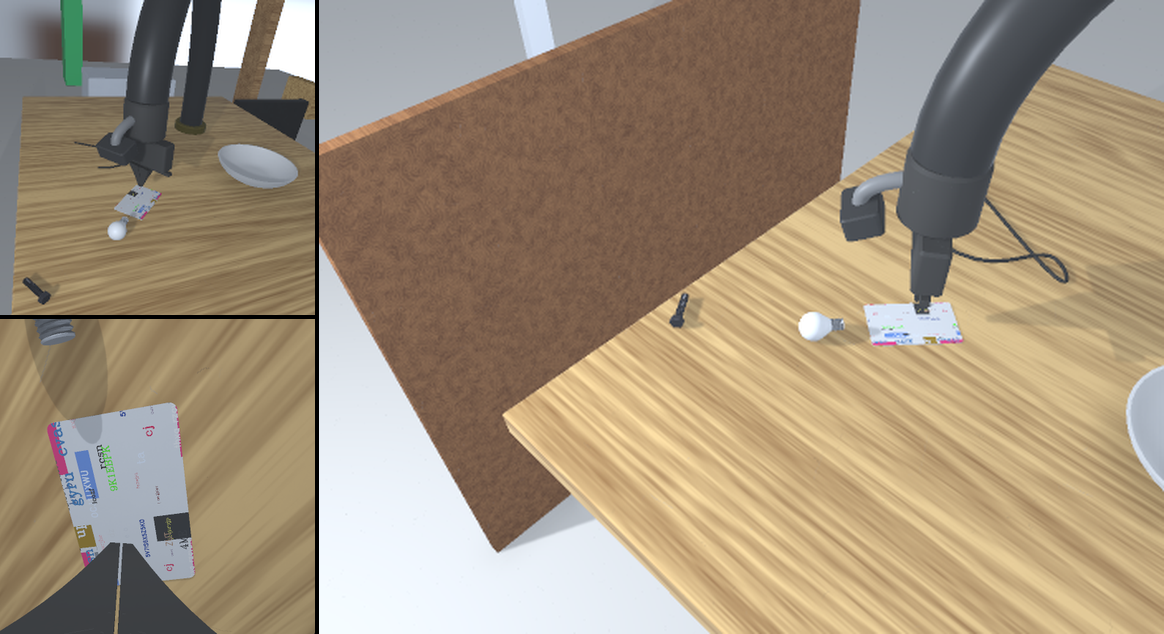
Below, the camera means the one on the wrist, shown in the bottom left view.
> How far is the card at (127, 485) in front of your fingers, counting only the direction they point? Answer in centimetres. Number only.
3.2
